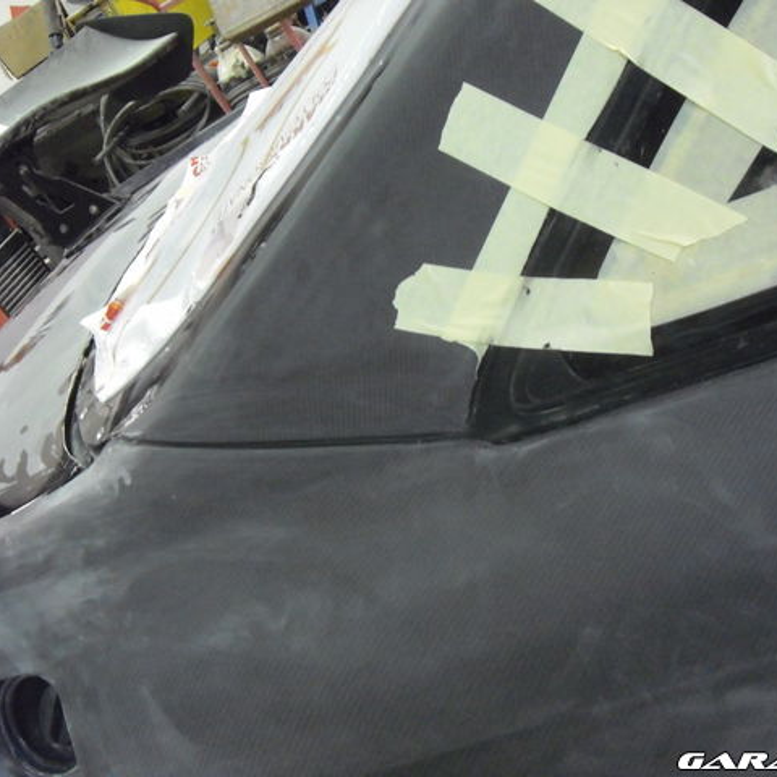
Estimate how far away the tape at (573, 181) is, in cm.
74.9
